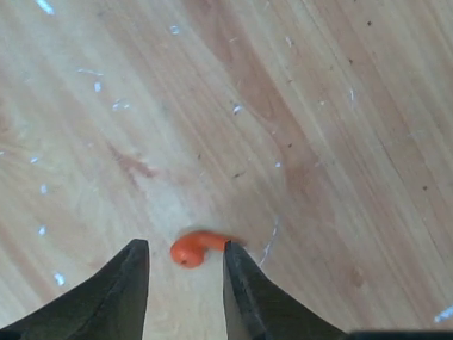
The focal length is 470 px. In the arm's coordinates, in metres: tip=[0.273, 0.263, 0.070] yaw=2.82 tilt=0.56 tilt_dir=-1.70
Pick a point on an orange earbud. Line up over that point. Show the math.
Orange earbud: at (188, 249)
Going straight down, the gripper lands at: (205, 196)
Offset right in the image: about -0.006 m
Offset up in the image: about -0.024 m
Image right, in the arm's axes = (cos(yaw), sin(yaw)) = (cos(2.82), sin(2.82)) = (-0.949, 0.316)
Image up, in the arm's axes = (-sin(yaw), cos(yaw)) = (-0.316, -0.949)
Move = offset right * image right + offset up * image up = -0.006 * (-0.949, 0.316) + (-0.024) * (-0.316, -0.949) = (0.013, 0.021) m
Goal = tip + move = (0.273, 0.263) + (0.013, 0.021) = (0.286, 0.284) m
Distance to move = sqrt(0.013^2 + 0.021^2) = 0.025 m
Lined up already (within 0.02 m)? 0.025 >= 0.02, so no
